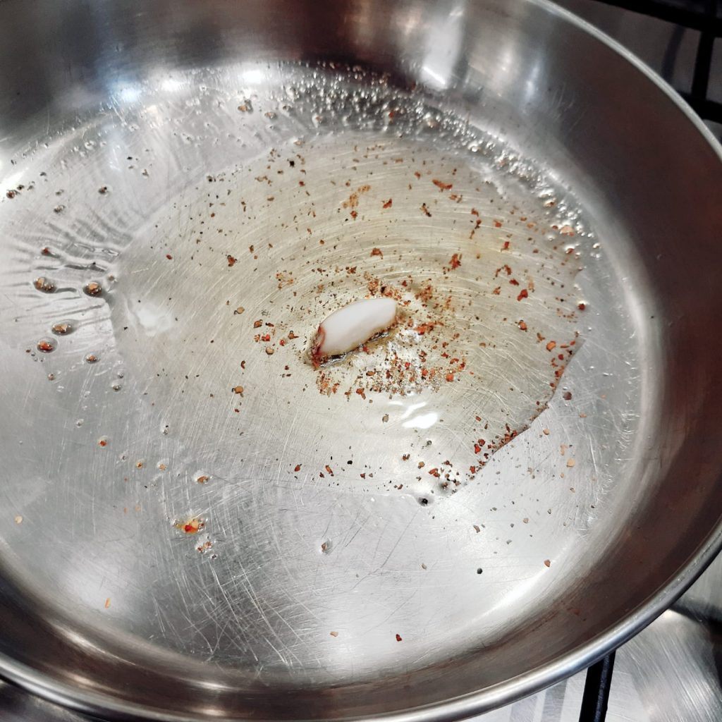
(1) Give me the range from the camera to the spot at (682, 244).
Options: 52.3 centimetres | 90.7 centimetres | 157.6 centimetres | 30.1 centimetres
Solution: 30.1 centimetres
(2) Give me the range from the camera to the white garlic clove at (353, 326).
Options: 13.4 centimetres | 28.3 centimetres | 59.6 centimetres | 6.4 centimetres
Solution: 28.3 centimetres
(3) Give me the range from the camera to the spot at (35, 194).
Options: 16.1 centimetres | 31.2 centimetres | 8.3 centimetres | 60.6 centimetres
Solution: 31.2 centimetres
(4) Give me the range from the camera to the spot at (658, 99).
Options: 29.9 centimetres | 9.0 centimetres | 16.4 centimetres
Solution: 29.9 centimetres
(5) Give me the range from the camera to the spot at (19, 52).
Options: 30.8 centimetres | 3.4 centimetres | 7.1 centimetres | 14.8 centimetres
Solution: 30.8 centimetres
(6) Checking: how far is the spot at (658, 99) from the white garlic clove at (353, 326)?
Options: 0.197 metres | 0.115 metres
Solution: 0.115 metres
